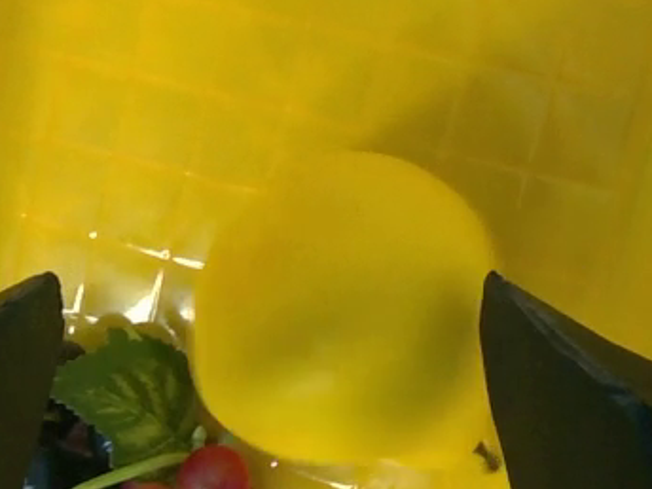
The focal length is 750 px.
Compute the depth of the yellow fruit at (336,313) in camera coordinates.
6.2 in

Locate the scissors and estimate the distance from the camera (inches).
This photo doesn't show any scissors.

